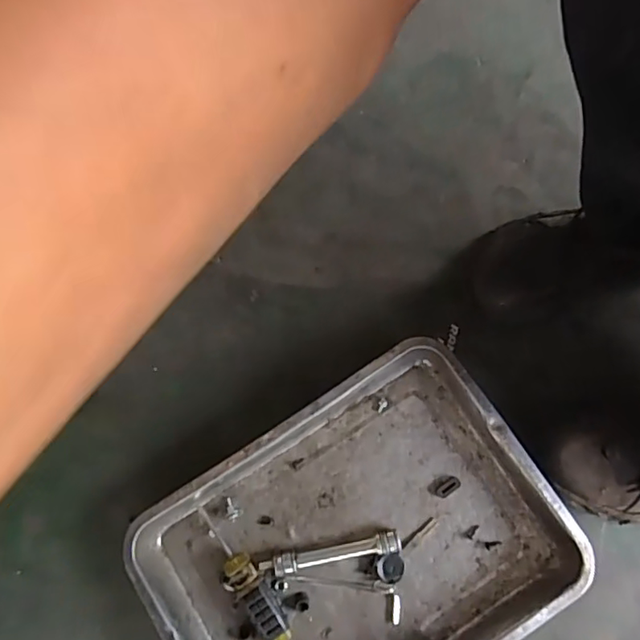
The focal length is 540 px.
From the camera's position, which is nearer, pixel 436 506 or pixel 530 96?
pixel 436 506

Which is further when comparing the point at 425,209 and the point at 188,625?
the point at 425,209

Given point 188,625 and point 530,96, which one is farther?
point 530,96

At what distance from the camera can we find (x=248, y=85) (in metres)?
0.106

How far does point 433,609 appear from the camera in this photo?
54.5 cm

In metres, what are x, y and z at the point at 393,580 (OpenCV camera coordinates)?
(0.076, 0.269, 0.552)

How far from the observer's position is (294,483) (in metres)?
0.586

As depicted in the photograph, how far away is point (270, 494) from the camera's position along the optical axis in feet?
1.914

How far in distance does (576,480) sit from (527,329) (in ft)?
0.608

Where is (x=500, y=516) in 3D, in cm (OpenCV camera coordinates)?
(19.0, 20.7, 56.3)

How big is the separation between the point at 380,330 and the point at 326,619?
307 millimetres

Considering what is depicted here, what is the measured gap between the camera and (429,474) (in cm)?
57.7

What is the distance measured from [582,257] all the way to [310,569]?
0.418m

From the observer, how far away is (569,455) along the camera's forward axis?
0.533 metres

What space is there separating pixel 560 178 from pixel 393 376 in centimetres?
32.9

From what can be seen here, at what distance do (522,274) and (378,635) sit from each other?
399mm

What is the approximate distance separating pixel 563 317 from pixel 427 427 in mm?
211

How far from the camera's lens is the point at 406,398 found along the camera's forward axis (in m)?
0.594

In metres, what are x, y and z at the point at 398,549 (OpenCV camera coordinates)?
(0.080, 0.236, 0.550)

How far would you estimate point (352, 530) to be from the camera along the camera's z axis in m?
0.572

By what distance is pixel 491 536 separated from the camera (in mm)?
557
